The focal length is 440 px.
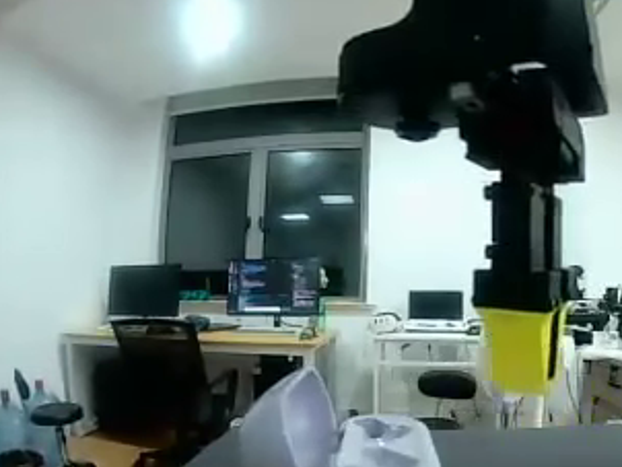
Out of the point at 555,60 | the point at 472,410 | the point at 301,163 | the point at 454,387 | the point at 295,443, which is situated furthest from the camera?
the point at 301,163

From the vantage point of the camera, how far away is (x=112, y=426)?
2.611 m

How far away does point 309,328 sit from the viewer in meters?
2.520

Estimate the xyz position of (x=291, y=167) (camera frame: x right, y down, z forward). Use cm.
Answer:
(-15.3, -49.6, 323.5)

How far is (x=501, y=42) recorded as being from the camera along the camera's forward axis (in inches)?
4.85

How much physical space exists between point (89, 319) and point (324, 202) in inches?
72.98

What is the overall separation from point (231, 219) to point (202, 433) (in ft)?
5.917

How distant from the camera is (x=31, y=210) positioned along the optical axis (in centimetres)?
221.9

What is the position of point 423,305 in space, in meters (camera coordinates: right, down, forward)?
(0.695, 0.441, 2.600)

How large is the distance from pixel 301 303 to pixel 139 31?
1977 millimetres

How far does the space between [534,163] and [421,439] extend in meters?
0.119

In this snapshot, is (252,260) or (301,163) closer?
(252,260)

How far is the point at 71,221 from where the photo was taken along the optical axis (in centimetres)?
257.4

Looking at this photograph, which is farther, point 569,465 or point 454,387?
point 454,387

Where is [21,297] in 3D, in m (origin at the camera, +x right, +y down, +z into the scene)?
(-1.690, 0.259, 2.091)

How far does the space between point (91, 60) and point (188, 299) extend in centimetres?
187.9

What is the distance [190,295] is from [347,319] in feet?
4.003

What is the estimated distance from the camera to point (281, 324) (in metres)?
2.590

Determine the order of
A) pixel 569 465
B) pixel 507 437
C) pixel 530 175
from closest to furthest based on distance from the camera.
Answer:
pixel 530 175 → pixel 569 465 → pixel 507 437

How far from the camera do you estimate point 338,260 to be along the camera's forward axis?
9.996ft

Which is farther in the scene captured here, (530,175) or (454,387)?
(454,387)

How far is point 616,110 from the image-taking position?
2464mm

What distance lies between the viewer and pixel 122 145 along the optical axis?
3116mm
